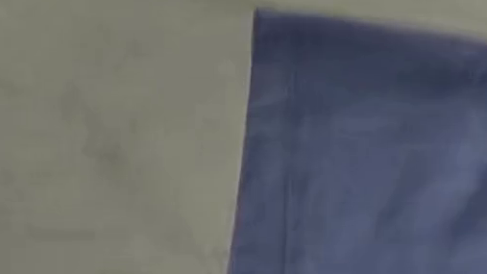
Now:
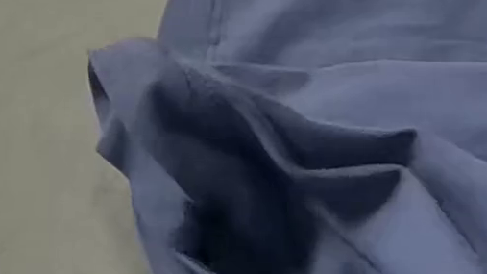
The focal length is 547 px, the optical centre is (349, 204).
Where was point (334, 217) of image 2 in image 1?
out of view
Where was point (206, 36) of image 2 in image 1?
out of view
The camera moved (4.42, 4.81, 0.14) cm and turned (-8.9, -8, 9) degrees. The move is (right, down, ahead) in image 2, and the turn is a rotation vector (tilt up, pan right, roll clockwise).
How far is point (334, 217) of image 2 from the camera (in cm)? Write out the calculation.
Match in image 1: out of view, so can't triangulate
Depth: about 12.2 cm
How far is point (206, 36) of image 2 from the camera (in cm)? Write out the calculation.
Match in image 1: out of view, so can't triangulate
Depth: about 15.6 cm
